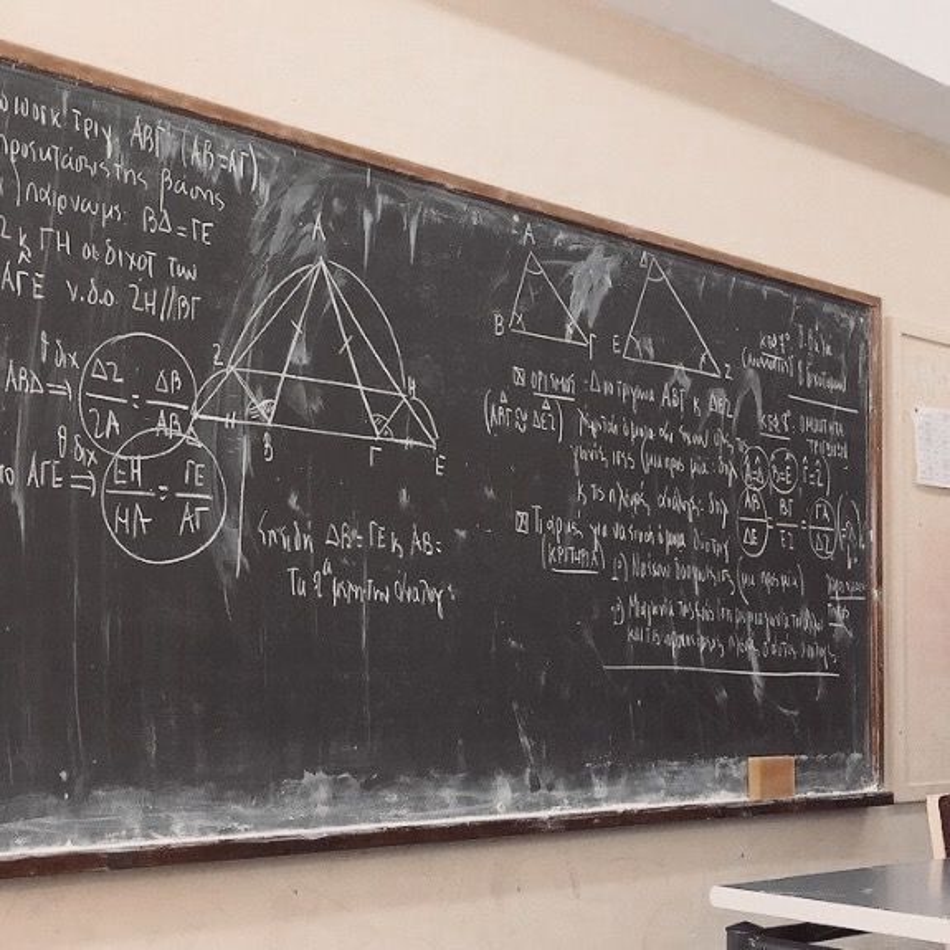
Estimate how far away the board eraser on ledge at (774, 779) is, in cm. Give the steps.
Edge pixels: (747, 778), (796, 778)
Physical size ≈ 11.3 cm
Apparent size = 796 - 747 = 49 px
Focal length ≈ 1490 px
Distance from the camera = focal length * physical size / apparent size = 1490 * 11.3 / 49 = 343.6 cm
